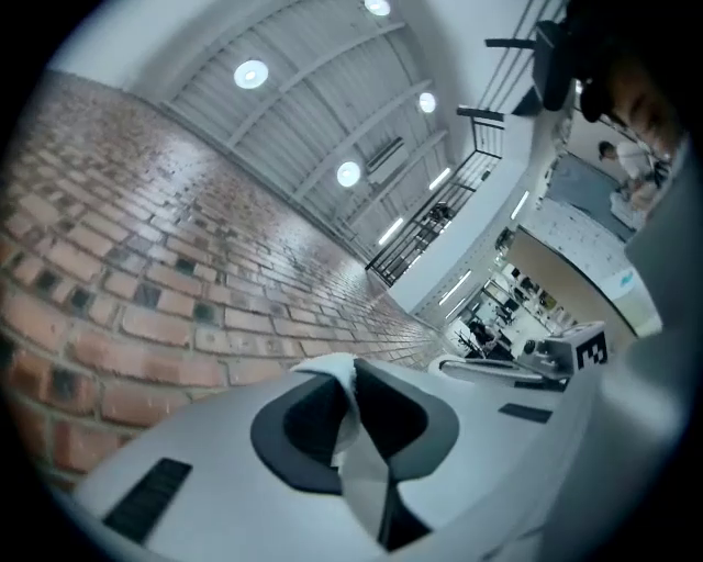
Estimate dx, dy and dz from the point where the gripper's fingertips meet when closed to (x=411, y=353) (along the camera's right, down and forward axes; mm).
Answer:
(409, 477, 927)

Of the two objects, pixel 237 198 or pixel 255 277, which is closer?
pixel 255 277

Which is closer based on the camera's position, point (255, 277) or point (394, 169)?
point (255, 277)

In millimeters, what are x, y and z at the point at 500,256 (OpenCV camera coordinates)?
(3134, -428, 2760)

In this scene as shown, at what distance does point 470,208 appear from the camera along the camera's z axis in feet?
9.235

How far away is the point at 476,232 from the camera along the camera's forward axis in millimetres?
2675

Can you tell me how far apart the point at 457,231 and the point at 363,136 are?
3.391 metres

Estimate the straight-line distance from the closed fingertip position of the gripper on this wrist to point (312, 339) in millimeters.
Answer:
387

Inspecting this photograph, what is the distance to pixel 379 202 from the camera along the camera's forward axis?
511.5cm

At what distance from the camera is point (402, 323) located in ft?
5.711

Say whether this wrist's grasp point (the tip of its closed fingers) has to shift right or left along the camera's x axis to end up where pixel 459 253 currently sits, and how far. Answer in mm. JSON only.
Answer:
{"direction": "right", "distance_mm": 2053}

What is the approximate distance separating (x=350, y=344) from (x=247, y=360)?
397mm

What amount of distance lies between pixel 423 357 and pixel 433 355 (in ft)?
1.659

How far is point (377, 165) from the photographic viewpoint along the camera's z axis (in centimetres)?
420.1

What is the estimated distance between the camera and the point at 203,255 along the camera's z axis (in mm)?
357

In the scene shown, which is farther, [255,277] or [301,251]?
[301,251]

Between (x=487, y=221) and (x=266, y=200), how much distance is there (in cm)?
370.4

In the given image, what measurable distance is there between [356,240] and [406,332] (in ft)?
14.384

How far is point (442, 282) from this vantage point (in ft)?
10.059

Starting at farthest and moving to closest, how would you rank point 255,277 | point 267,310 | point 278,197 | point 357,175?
1. point 357,175
2. point 278,197
3. point 255,277
4. point 267,310

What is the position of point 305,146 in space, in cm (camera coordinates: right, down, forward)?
(-102.9, -302.0, 318.8)

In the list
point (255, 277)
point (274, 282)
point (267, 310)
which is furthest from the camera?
point (274, 282)

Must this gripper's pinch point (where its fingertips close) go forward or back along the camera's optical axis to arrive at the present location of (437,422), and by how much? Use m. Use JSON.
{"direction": "back", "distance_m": 0.066}

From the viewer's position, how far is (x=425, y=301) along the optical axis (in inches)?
126.06

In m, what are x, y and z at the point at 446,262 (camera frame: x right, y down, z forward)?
(1.824, -0.263, 2.887)

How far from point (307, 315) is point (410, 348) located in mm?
926

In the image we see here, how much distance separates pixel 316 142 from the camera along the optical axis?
10.612 ft
